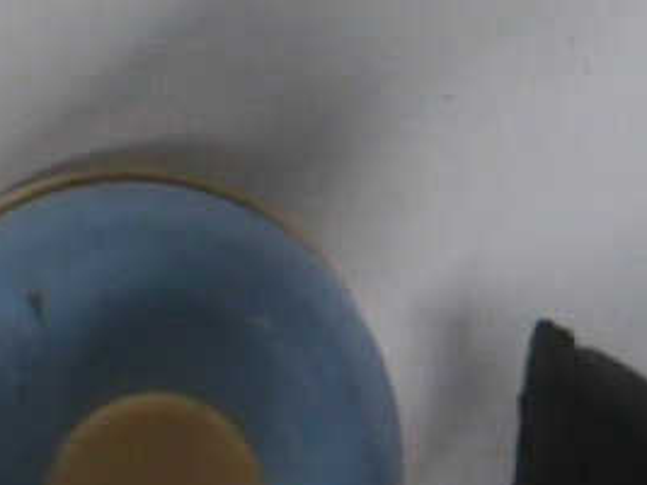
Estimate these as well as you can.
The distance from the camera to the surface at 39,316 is 0.111 metres.
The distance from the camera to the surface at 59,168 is 0.145 metres.
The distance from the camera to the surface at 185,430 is 0.109 metres.
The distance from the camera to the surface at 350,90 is 0.154 metres.
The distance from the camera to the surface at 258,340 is 0.117 metres.
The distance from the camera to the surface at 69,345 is 0.111 metres.
